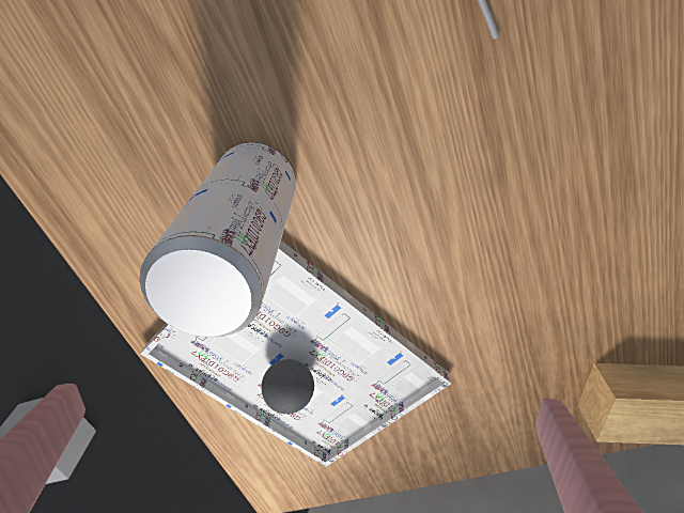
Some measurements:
> Give the along-axis distance from the fingertip plane to the block located at (635, 403).
18.6 cm more.
> Horizontally speaking, is the ball located at (288, 386) right of the tool tip? True or false?
false
> State whether the block located at (635, 403) appears left or right of the gripper.
The answer is right.
> How much lateral travel brings the tool tip in line with the can located at (221, 245)?
Approximately 4.4 cm to the left.
> Looking at the fingertips, which is closer: the surface at (495, 90) or the surface at (673, 394)?
The surface at (495, 90).
> From the wrist camera view, how far is the tray located at (324, 340) from the fingertips?
27.8 cm in a straight line.
> Advance the TCP 5 cm along its approach direction: would it remain short of the can located at (221, 245)? True or false?
true
